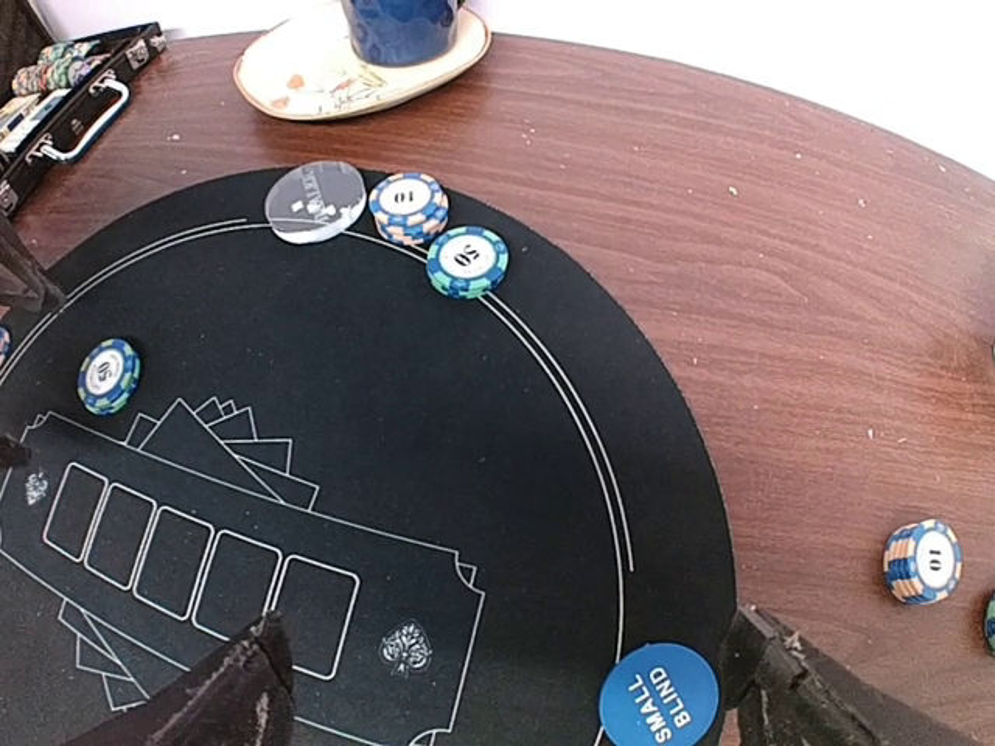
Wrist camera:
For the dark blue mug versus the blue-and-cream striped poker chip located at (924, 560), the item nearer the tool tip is the blue-and-cream striped poker chip.
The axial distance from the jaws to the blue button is 2 inches.
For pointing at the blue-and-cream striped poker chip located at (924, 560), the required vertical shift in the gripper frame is down.
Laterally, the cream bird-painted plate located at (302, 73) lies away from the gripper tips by 6 inches to the left.
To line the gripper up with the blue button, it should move 2 inches to the right and 4 inches down.
